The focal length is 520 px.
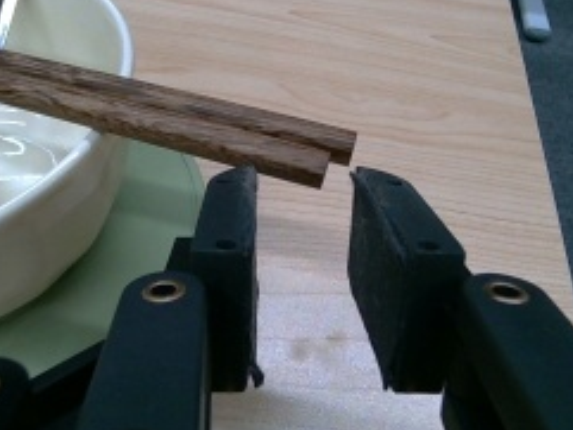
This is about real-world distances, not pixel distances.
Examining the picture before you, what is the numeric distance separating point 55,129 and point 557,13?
176.1cm

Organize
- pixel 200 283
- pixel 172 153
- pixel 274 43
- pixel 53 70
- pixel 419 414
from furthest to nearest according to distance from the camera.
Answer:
pixel 274 43 → pixel 172 153 → pixel 419 414 → pixel 53 70 → pixel 200 283

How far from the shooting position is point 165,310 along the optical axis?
67mm

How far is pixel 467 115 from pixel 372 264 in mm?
167

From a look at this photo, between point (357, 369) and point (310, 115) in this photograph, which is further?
point (310, 115)

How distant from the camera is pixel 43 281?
13.0 centimetres

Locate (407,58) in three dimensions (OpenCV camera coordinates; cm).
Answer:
(6.0, -7.8, 25.6)

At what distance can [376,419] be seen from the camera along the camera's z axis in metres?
0.149

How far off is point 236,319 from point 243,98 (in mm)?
165

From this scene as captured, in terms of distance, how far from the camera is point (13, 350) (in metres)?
0.147

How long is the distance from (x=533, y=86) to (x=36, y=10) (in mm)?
1401

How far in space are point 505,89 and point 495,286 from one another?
0.660 ft

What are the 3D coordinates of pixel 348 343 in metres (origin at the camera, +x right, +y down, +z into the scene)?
(0.019, 0.040, 0.163)

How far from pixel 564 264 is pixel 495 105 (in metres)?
0.085

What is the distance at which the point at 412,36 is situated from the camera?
0.268 meters

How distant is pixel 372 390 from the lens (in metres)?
0.154

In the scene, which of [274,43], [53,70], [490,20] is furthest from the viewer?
[490,20]

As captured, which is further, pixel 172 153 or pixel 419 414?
pixel 172 153

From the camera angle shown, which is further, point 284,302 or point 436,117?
point 436,117

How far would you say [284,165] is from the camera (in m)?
0.088

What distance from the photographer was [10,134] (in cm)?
17.8

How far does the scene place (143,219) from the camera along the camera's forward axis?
177 mm

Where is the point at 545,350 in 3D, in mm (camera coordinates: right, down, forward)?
(30, 16, 61)
